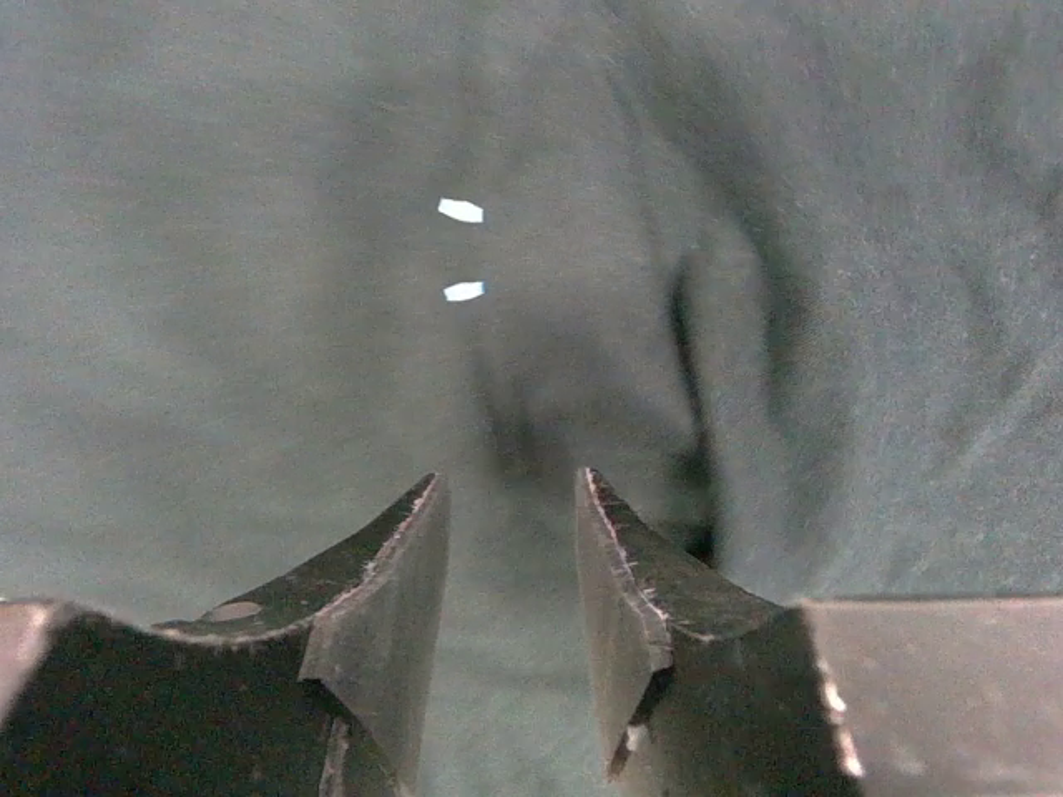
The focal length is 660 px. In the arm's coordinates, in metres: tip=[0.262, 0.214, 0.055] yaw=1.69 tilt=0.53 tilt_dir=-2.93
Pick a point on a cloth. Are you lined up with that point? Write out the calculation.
Cloth: at (517, 424)
Where the gripper would land: (522, 435)
Gap right in the picture ≈ -0.002 m
Gap up in the picture ≈ 0.004 m
Picture right, in the arm's axes = (cos(yaw), sin(yaw)) = (cos(1.69), sin(1.69)) = (-0.119, 0.993)
Picture up, in the arm's axes = (-sin(yaw), cos(yaw)) = (-0.993, -0.119)
Move = gap right * picture right + gap up * picture up = -0.002 * (-0.119, 0.993) + 0.004 * (-0.993, -0.119) = (-0.004, -0.002) m
Target = tip + move = (0.262, 0.214) + (-0.004, -0.002) = (0.258, 0.212) m
Distance to move = sqrt((-0.004)^2 + (-0.002)^2) = 0.004 m
Lined up (within 0.02 m)? 0.004 < 0.02, so yes
